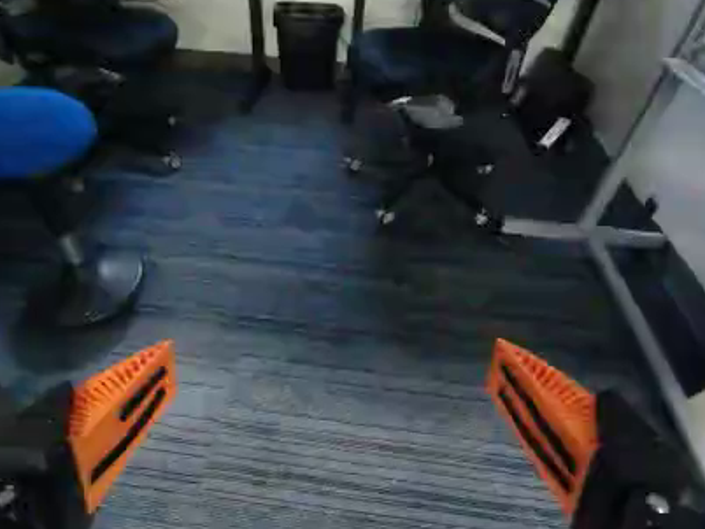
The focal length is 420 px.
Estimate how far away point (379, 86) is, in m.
1.280
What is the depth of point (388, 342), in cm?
118.8
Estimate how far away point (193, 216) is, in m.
1.549
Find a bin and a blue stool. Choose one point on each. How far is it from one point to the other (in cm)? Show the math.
Bin: at (309, 46), depth ≈ 223.8 cm
Blue stool: at (11, 141), depth ≈ 81.1 cm
Difference in the image plane ≈ 104.7 cm
Depth difference = 223.8 − 81.1 = 142.7 cm
Total distance = √(difference in the image plane² + depth difference²) = √(104.7² + 142.7²) = 177.0 cm
